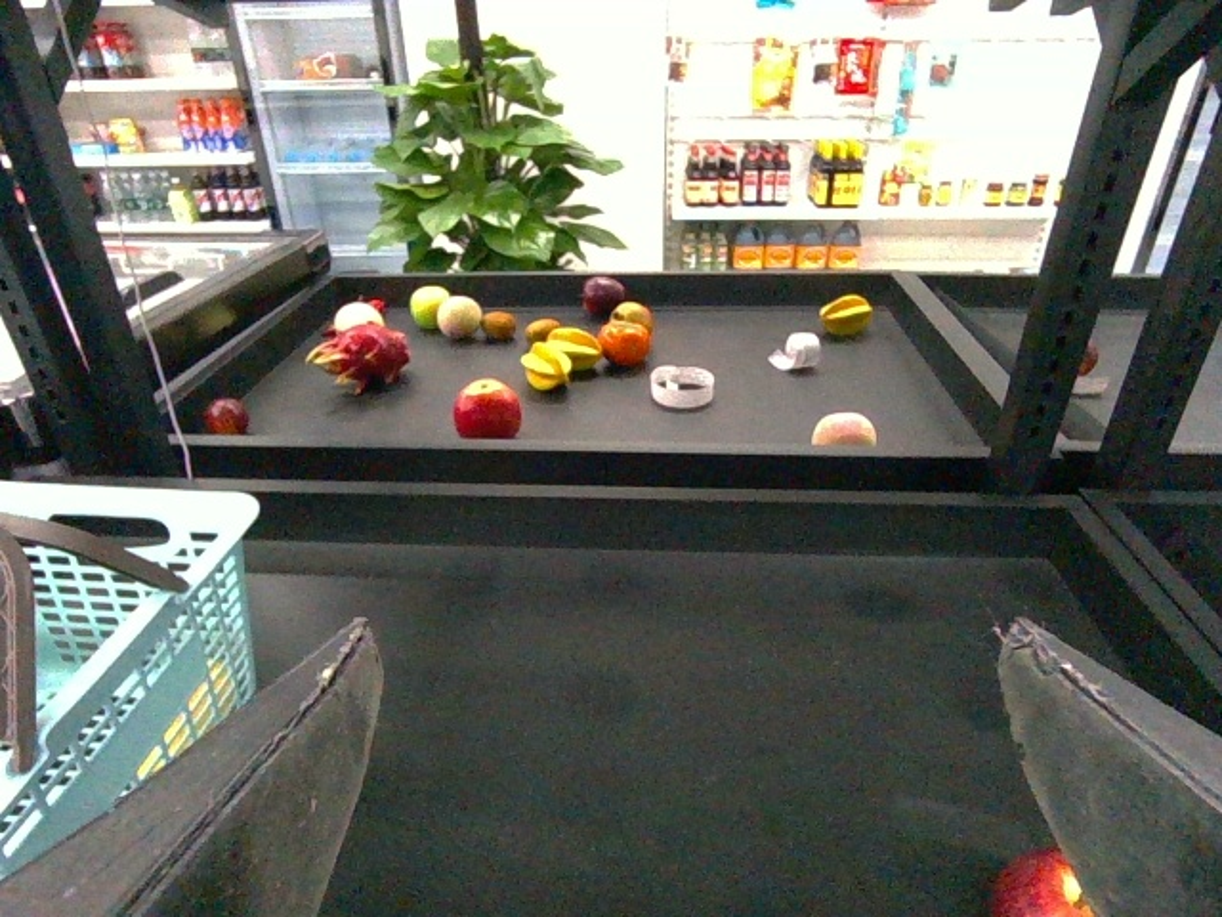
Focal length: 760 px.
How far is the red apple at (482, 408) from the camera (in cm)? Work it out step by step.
Physical span ≈ 9.1 cm
Edges: (453, 408), (520, 408)
Span in the image = 520 - 453 = 67 px
Depth = focal length × physical span / span in the image = 760 × 9.1 / 67 = 103.2 cm
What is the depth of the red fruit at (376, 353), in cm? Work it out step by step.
Physical span ≈ 13.2 cm
Edges: (327, 370), (407, 343)
Span in the image = √((407 - 327)² + (370 - 343)²) = 84 px
Depth = focal length × physical span / span in the image = 760 × 13.2 / 84 = 119.4 cm
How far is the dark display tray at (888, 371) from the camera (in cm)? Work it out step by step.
Physical span ≈ 116.1 cm
Edges: (190, 371), (980, 383)
Span in the image = √((980 - 190)² + (383 - 371)²) = 790 px
Depth = focal length × physical span / span in the image = 760 × 116.1 / 790 = 111.7 cm
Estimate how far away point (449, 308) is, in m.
1.391
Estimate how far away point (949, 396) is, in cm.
113.6
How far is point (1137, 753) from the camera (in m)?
0.075
